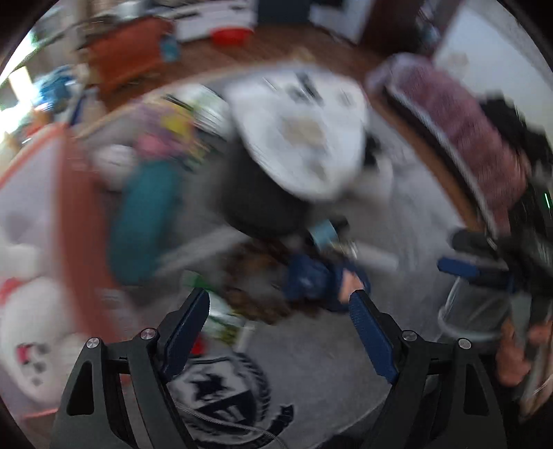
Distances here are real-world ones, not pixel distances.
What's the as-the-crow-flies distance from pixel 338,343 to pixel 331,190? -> Approximately 180 mm
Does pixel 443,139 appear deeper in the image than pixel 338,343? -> Yes
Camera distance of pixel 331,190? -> Approximately 244 mm
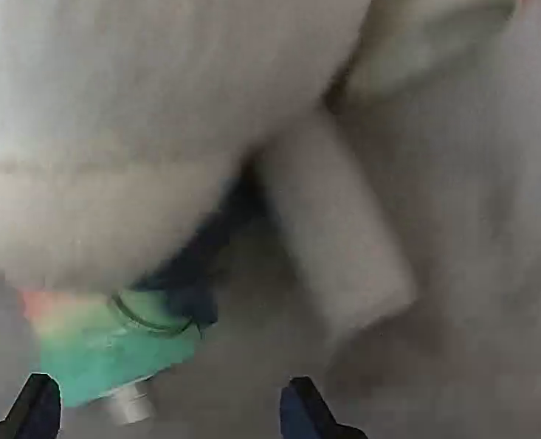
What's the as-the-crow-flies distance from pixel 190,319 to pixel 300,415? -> Approximately 61 mm
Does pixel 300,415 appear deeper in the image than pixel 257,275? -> No
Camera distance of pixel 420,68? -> Approximately 138 mm
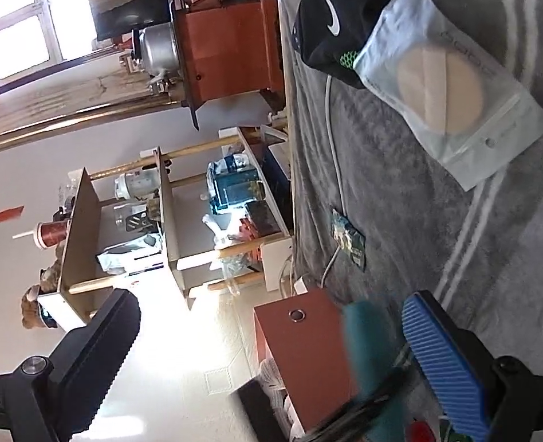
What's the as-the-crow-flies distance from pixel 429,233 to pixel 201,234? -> Approximately 933 mm
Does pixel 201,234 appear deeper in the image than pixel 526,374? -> Yes
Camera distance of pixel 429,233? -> Approximately 242 mm
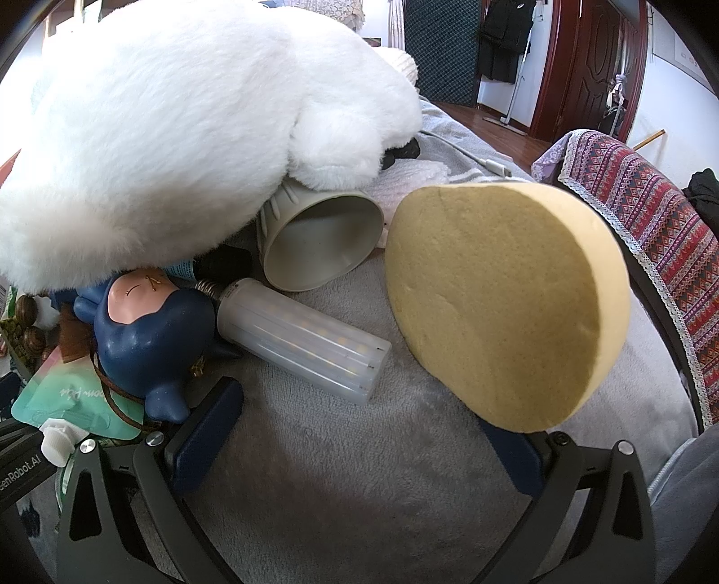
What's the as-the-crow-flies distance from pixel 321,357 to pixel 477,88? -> Approximately 3134 mm
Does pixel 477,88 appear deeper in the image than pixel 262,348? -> Yes
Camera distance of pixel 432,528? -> Approximately 75 mm
